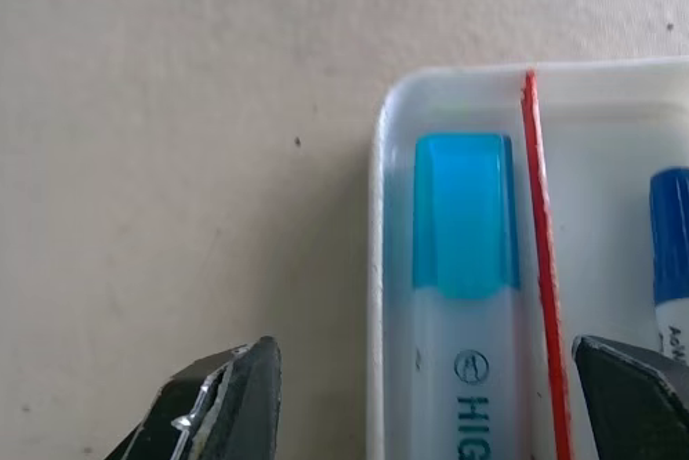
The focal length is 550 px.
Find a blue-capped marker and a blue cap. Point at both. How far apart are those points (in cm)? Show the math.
Blue-capped marker: at (685, 253), depth ≈ 11.5 cm
Blue cap: at (467, 216), depth ≈ 12.0 cm
Offset in the image plane ≈ 4.6 cm
Depth offset = 12.0 − 11.5 = 0.5 cm
Total distance = √(offset in the image plane² + depth offset²) = √(4.6² + 0.5²) = 4.6 cm
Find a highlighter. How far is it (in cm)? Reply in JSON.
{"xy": [467, 383], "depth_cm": 11.2}
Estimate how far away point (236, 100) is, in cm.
15.0
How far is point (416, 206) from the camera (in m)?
0.12
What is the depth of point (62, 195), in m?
0.15
